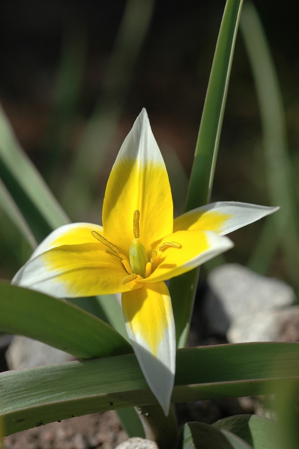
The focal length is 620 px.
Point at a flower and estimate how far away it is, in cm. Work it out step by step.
Pixel: (138, 253)
Opposite edges: (145, 111), (165, 412)
Size in the image = sqrt((165 - 145)**2 + (412 - 111)**2) = 302 px
True size ~ 5.3 cm
Depth = focal length * true size / size in the image = 620 * 5.3 / 302 = 10.9 cm
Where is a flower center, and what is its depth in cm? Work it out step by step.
Pixel: (135, 253)
Opposite edges: (91, 233), (158, 262)
Size in the image = sqrt((158 - 91)**2 + (262 - 233)**2) = 73 px
True size ~ 1.3 cm
Depth = focal length * true size / size in the image = 620 * 1.3 / 73 = 11.0 cm
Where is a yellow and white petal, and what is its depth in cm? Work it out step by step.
Pixel: (137, 191)
Opposite edges: (127, 252), (143, 109)
Size in the image = sqrt((143 - 127)**2 + (252 - 109)**2) = 144 px
True size ~ 2.7 cm
Depth = focal length * true size / size in the image = 620 * 2.7 / 144 = 11.6 cm
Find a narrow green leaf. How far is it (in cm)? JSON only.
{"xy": [131, 422], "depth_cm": 13.2}
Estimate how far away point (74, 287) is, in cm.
9.9
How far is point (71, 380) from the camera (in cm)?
10.1
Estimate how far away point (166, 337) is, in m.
0.098
